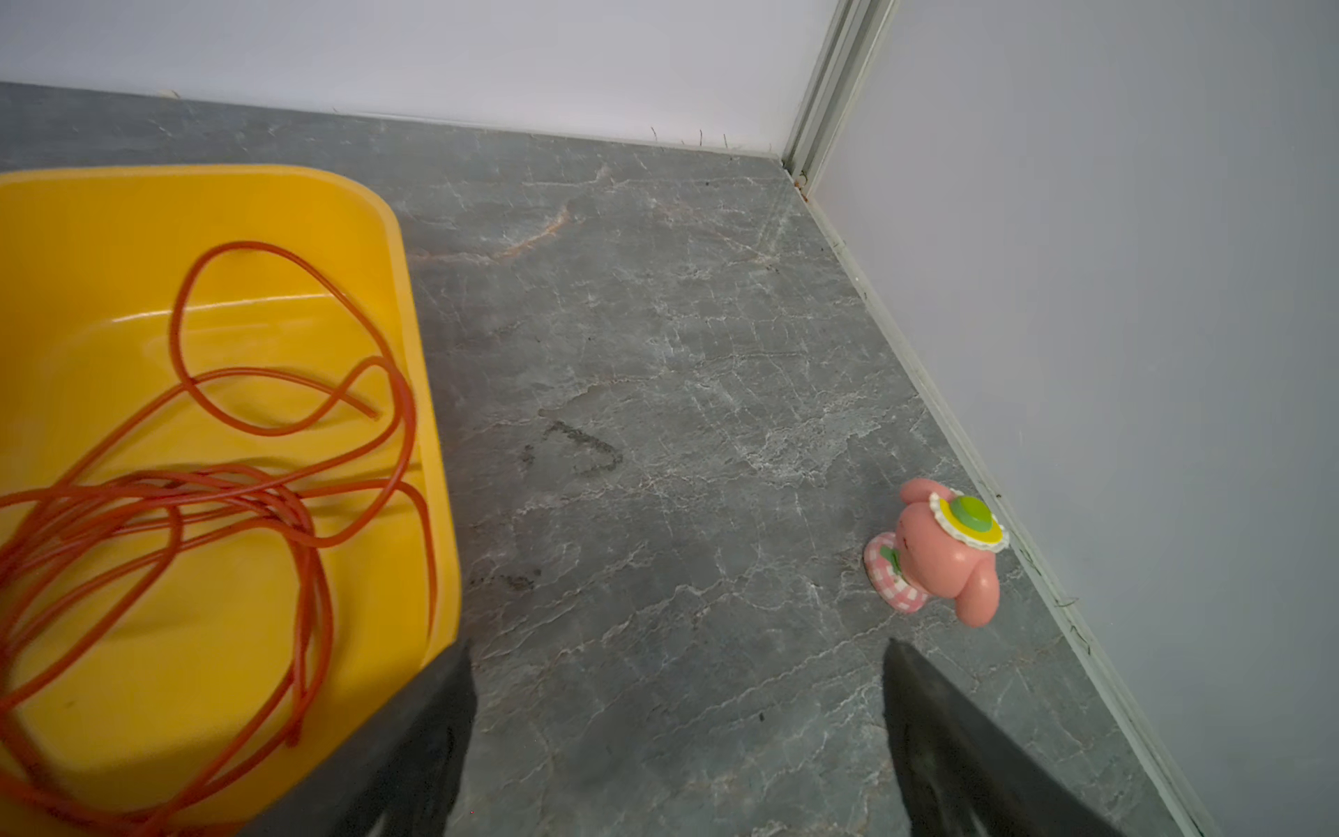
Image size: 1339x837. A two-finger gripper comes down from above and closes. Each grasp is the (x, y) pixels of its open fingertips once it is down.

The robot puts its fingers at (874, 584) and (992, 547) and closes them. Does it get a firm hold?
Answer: Yes

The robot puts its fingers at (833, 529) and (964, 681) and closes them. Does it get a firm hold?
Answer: No

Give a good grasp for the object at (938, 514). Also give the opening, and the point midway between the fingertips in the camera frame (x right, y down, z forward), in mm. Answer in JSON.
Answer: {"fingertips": [[870, 497], [997, 630]], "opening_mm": 70, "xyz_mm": [115, 67, 212]}

